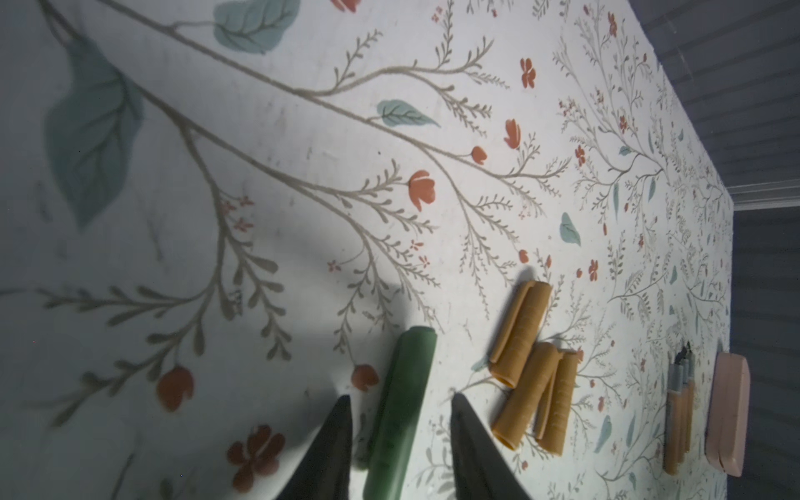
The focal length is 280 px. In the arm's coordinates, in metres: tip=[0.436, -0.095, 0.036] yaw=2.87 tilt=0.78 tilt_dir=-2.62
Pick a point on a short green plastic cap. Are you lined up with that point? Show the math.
Short green plastic cap: at (411, 359)
Going straight down, the gripper lands at: (399, 408)
Error right in the image: about 0.006 m
Error up in the image: about 0.014 m
Image right, in the arm's axes = (cos(yaw), sin(yaw)) = (cos(2.87), sin(2.87)) = (-0.963, 0.268)
Image up, in the arm's axes = (-sin(yaw), cos(yaw)) = (-0.268, -0.963)
Move = error right * image right + error up * image up = 0.006 * (-0.963, 0.268) + 0.014 * (-0.268, -0.963) = (-0.010, -0.012) m
New position = tip + move = (0.436, -0.095) + (-0.010, -0.012) = (0.426, -0.107) m
Length of the move = sqrt((-0.010)^2 + (-0.012)^2) = 0.016 m
Lined up (within 0.02 m)? 0.016 < 0.02, so yes
